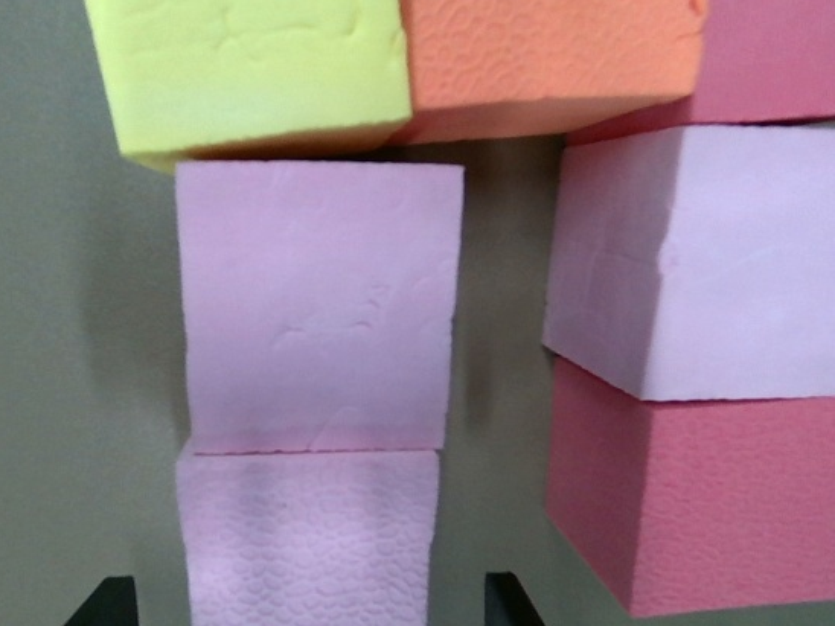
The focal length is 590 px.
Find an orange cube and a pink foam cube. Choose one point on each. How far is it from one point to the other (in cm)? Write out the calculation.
Orange cube: pixel (505, 67), depth: about 11.4 cm
Pink foam cube: pixel (319, 265), depth: about 12.3 cm
Difference across the image: about 5.2 cm
Depth difference = 12.3 - 11.4 = 0.9 cm
Total distance = sqrt(difference across the image^2 + depth difference^2) = sqrt(5.2^2 + 0.9^2) = 5.3 cm
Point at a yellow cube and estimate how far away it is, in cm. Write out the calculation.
Location: (211, 78)
Edge pixels: (105, 84), (407, 84)
Size in pixels = 407 - 105 = 302 px
Actual size: about 5.7 cm
Depth = focal length * actual size / size in pixels = 590 * 5.7 / 302 = 11.1 cm
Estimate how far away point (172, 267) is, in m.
0.18
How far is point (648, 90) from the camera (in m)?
0.12
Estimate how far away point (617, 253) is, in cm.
14.8
